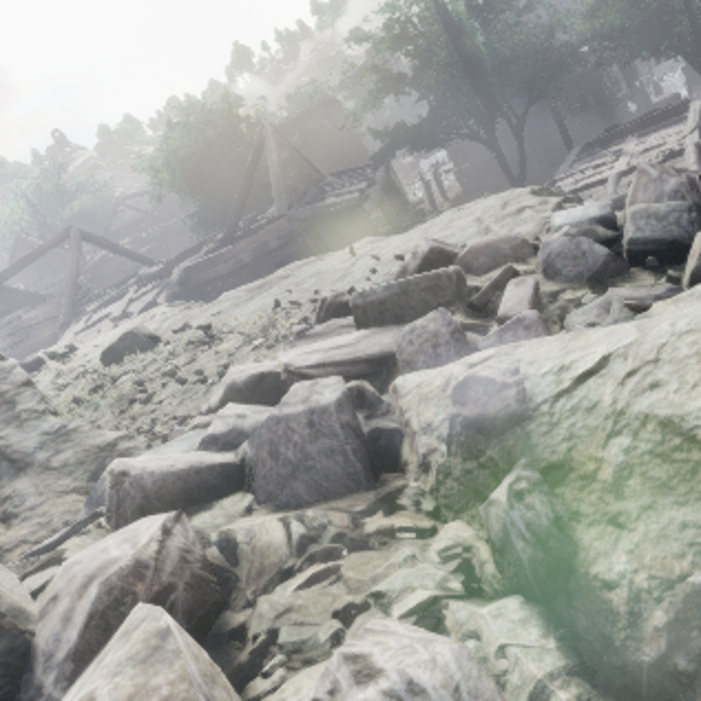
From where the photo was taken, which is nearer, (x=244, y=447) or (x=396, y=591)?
(x=396, y=591)

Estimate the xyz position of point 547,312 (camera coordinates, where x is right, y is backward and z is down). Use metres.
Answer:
(1.07, -3.72, -0.21)

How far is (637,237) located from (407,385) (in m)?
1.82

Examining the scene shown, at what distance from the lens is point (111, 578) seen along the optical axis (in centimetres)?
208

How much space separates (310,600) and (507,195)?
621 centimetres

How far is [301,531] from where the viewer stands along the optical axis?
2592mm

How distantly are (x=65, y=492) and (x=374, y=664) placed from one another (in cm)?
308

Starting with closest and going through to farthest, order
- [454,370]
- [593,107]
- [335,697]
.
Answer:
[335,697]
[454,370]
[593,107]

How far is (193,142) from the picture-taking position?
132 ft

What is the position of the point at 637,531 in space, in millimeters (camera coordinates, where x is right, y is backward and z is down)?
(769, -1856, 476)

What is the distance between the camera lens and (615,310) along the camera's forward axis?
10.5 feet

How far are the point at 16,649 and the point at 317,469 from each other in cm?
111

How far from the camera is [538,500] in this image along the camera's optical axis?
6.91 feet

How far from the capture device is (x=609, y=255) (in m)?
3.97

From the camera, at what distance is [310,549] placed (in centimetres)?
253

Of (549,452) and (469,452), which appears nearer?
(549,452)

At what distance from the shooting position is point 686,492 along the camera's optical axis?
69.1 inches

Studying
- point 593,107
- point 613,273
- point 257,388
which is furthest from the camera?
point 593,107

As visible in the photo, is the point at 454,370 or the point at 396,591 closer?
the point at 396,591

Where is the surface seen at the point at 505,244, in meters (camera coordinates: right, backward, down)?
(1.08, -4.75, -0.74)

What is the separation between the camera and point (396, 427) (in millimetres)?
3129

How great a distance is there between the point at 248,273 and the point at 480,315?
21.6m

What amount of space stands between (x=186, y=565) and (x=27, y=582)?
3.09 ft
